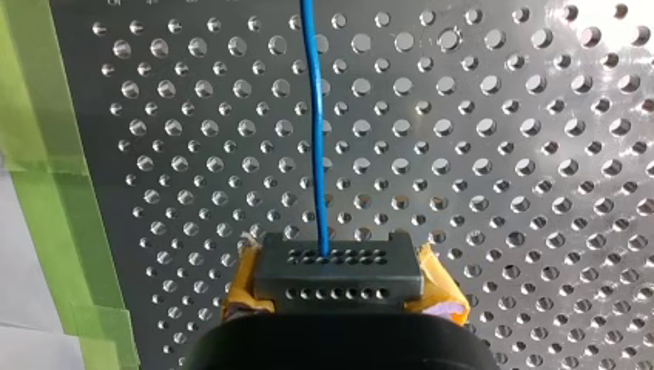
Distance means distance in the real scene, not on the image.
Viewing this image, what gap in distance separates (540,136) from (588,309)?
106mm

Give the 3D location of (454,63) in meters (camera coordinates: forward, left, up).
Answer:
(0.216, -0.058, 0.062)

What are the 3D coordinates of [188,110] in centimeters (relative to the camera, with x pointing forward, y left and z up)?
(24.4, 7.4, 4.6)

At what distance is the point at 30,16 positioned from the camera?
234mm

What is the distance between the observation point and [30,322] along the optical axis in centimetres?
32.0

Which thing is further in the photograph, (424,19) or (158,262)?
(158,262)

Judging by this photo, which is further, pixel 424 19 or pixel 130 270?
pixel 130 270

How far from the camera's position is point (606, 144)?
0.726 feet

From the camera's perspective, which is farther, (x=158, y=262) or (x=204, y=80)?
(x=158, y=262)

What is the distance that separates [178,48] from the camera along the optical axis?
0.231 metres

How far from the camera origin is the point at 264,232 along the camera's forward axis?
264 millimetres

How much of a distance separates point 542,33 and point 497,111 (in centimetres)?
3.8

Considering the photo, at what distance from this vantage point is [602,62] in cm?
20.7

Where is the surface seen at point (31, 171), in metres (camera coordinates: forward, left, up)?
(0.271, 0.173, 0.015)

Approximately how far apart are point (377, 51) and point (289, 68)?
4.3cm

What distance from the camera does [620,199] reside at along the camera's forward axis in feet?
0.757

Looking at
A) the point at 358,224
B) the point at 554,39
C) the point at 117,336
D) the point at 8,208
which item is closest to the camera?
the point at 554,39

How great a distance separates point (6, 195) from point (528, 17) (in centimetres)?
30.1

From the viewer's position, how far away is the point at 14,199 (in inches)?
11.04

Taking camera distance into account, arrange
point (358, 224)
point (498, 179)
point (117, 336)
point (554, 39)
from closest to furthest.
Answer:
point (554, 39)
point (498, 179)
point (358, 224)
point (117, 336)

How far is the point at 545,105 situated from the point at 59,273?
0.983ft

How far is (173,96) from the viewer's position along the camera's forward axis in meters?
0.241

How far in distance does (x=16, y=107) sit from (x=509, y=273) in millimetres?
286
